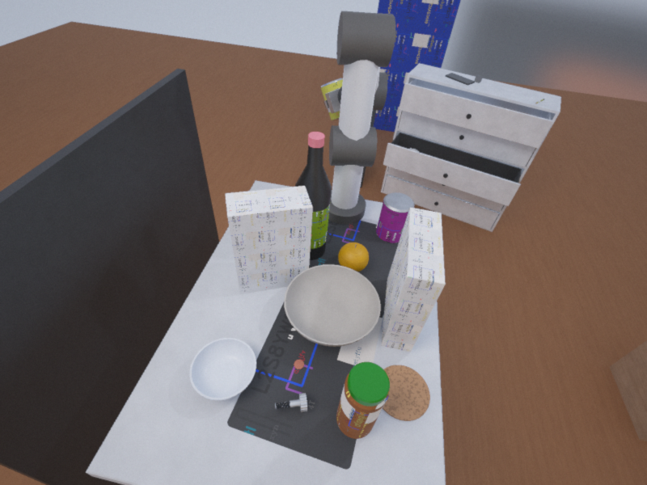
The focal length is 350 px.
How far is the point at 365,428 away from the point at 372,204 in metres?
0.62

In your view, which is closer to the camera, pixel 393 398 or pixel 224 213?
pixel 393 398

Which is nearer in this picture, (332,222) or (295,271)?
(295,271)

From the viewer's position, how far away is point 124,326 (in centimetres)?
80.6

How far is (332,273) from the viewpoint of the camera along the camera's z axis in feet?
2.49

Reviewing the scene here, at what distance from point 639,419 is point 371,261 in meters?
1.56

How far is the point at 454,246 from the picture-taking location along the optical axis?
87.54 inches

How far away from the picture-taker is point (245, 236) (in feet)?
2.08

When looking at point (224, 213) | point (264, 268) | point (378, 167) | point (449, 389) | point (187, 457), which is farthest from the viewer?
point (378, 167)

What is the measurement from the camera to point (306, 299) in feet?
2.42

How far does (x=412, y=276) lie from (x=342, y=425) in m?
0.26

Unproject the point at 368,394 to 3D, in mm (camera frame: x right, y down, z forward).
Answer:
(60, 203, 465)

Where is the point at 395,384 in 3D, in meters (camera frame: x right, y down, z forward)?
(0.129, 0.255, 0.628)

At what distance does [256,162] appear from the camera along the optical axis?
8.992ft

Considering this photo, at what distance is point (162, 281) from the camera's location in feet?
3.08

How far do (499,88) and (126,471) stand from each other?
224.2 centimetres

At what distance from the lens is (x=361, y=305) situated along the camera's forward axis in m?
0.73
